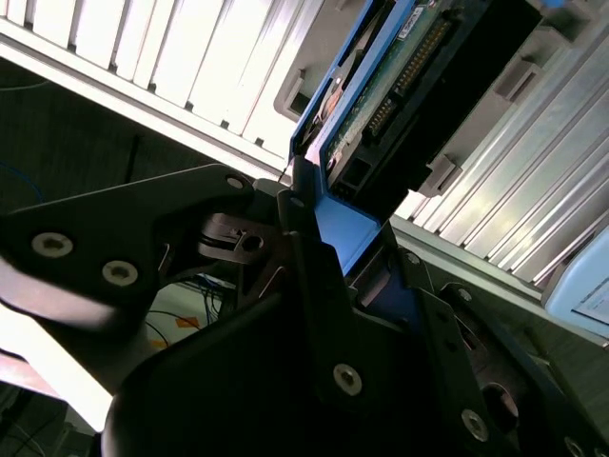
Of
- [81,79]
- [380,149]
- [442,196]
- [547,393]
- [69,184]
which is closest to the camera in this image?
[547,393]

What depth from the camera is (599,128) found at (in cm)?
38.9

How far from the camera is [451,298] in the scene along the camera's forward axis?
0.115m

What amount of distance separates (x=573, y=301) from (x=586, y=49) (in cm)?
28.5

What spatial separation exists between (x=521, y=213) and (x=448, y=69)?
1.328 feet

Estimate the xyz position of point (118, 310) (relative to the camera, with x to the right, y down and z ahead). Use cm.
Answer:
(-3.2, 1.5, 6.5)

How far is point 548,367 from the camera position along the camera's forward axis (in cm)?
152.9

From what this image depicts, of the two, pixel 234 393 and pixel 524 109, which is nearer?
pixel 234 393

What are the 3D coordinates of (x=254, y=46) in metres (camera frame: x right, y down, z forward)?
(-0.046, -0.171, 0.356)

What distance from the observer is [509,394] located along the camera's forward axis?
3.68 inches

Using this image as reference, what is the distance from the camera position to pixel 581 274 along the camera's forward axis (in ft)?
1.421

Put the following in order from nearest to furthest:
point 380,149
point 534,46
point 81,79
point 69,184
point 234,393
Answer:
point 234,393 → point 380,149 → point 534,46 → point 81,79 → point 69,184

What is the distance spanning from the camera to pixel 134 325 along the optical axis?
7.0 centimetres

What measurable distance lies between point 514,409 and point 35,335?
10.6cm

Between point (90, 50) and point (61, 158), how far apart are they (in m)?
1.123

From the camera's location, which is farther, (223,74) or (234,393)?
(223,74)

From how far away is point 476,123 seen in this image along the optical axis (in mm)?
381

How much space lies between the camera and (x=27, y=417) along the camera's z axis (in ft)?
5.897

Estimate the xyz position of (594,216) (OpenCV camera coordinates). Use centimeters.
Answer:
(34.6, -1.2, 44.2)

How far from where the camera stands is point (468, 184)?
424 mm

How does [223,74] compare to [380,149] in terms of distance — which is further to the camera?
[223,74]

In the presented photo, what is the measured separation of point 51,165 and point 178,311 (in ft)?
2.259

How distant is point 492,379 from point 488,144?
14.17 inches
